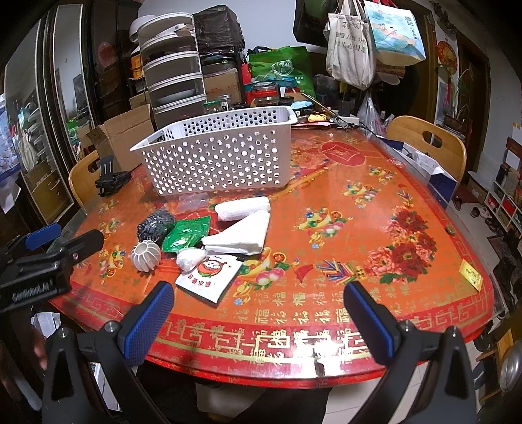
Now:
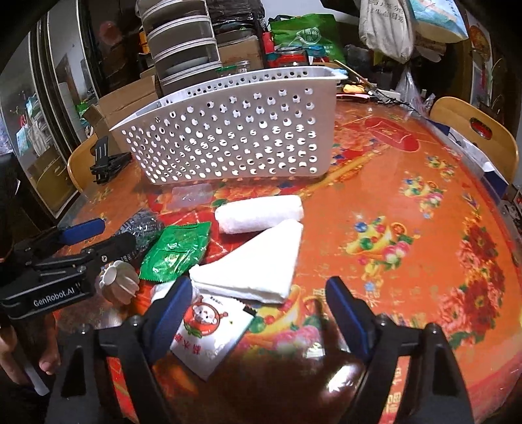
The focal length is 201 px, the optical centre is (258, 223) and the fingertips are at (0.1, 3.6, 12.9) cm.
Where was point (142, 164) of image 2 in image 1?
[153, 179]
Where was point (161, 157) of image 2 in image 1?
[169, 174]
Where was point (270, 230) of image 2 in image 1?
[249, 215]
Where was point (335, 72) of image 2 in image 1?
[292, 115]
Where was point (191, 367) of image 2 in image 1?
[204, 295]
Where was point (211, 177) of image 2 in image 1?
[207, 189]
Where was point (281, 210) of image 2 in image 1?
[257, 205]
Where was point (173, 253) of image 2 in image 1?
[186, 234]
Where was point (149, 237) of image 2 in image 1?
[168, 226]
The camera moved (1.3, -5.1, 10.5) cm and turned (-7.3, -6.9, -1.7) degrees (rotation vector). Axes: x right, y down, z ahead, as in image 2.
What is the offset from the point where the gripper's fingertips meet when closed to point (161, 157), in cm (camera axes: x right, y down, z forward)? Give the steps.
In image 1: (169, 174)
Lens distortion: too large to triangulate
Depth ~ 23.1 cm
Right of the camera ~ -12.7 cm
Down from the camera ~ -8.7 cm
From the fingertips = (right, down, depth) - fingertips = (-12.7, -8.7, 23.1) - (0.1, 3.6, 12.9) = (-12.8, -12.3, 10.2) cm
Between the fingers? no
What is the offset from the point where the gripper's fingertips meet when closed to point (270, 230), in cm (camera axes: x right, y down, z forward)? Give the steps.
In image 1: (249, 215)
Lens distortion: small
Corrected for the turn = (249, 215) rotated by (7.3, 6.9, 1.7) degrees = (274, 189)
Parallax in y = 189 - 230 = -41 px
Pixels from centre = 189 - 223 = -34 px
Depth = (focal length * move down - pixels from centre * move ahead) / parallax = (201 * (-5.1) - (-34) * 10.5) / (-41) = (-1025.1 - (-357)) / (-41) = -668.1 / (-41) = 16.3 cm
Right of the camera = (x - centre x) * depth / focal length = (270 - 258) * 16.3 / 201 = 1.0 cm
Down from the camera = (y - centre y) * depth / focal length = (230 - 223) * 16.3 / 201 = 0.6 cm
From the fingertips = (right, down, depth) - fingertips = (1.0, 0.6, 16.3) - (0.1, 3.6, 12.9) = (0.9, -3.0, 3.4) cm
Between the fingers? no
